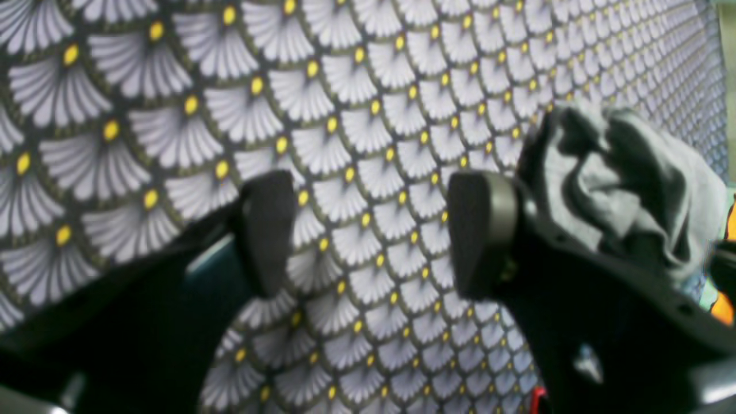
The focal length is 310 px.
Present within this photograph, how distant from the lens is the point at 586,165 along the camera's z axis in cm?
23.7

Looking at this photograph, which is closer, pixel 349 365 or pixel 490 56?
pixel 349 365

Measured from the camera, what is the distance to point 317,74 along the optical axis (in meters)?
0.148

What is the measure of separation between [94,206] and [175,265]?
0.074m

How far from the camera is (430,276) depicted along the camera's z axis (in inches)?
7.95

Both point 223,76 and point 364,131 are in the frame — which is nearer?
point 223,76

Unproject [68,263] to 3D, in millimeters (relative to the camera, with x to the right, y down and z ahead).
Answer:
(-107, 19, 108)

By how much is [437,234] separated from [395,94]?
0.089 metres

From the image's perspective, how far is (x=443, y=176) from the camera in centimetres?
19.8

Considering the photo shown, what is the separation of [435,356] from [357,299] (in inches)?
3.23

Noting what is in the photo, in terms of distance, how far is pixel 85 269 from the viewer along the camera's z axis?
0.110 metres

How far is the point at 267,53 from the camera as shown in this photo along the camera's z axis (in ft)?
0.442

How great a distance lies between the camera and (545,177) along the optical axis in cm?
23.3

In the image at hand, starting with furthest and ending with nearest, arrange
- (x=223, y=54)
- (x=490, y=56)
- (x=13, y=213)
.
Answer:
1. (x=490, y=56)
2. (x=223, y=54)
3. (x=13, y=213)

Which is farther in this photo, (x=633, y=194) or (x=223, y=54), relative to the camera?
(x=633, y=194)

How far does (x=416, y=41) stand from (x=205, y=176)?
0.132m

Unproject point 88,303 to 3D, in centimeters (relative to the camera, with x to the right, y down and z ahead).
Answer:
(-4.9, 1.6, 5.3)

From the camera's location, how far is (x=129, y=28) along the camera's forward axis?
0.109 metres

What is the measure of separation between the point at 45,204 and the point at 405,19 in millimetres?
176

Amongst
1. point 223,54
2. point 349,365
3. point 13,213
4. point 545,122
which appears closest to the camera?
point 13,213

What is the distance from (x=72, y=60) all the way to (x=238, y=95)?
0.053 m

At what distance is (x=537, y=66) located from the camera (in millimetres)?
233

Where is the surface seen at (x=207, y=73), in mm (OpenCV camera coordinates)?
(-66, -54, 123)
